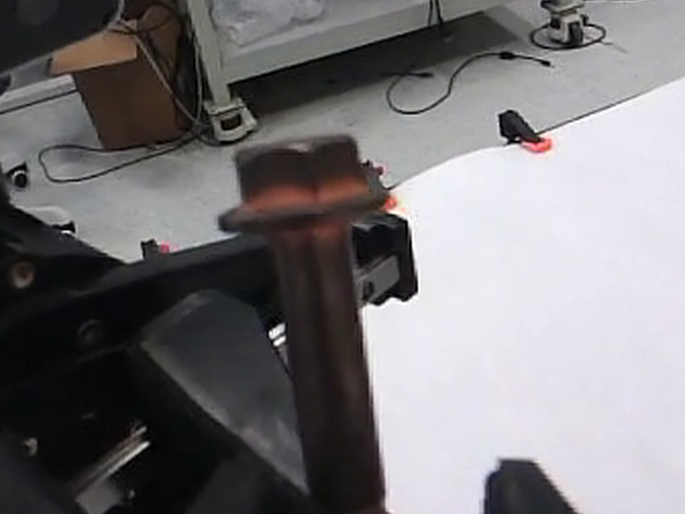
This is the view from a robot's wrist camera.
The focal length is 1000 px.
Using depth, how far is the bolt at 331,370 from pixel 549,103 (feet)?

Just about 8.3 feet.

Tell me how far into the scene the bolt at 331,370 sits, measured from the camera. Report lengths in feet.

Its depth is about 0.3 feet.

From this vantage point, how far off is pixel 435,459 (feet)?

Roughly 1.7 feet from the viewpoint.

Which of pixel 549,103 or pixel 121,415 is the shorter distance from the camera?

Pixel 121,415 is in front.

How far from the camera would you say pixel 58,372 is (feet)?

It's roughly 0.5 feet from the lens.

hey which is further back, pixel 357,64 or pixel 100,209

That would be pixel 357,64.

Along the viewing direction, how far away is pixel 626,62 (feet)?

The camera is 8.7 feet from pixel 626,62.

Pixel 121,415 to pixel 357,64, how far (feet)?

Just about 9.4 feet.

